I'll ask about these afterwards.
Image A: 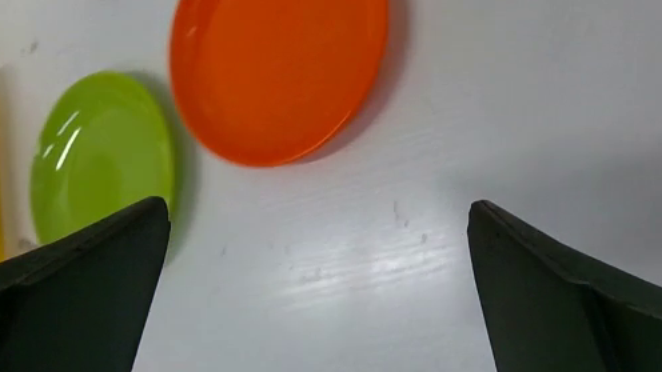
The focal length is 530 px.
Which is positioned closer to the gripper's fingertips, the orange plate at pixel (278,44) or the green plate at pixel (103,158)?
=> orange plate
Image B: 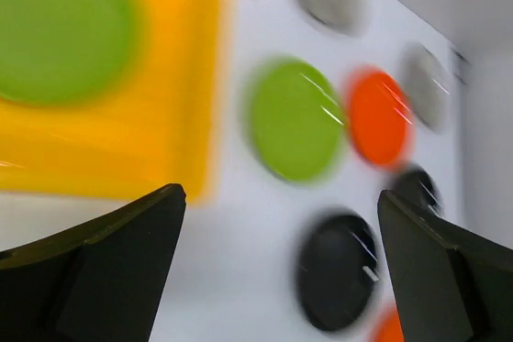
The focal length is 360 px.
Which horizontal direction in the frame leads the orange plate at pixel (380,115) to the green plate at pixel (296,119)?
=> left
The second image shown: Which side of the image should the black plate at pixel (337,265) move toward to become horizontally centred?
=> left
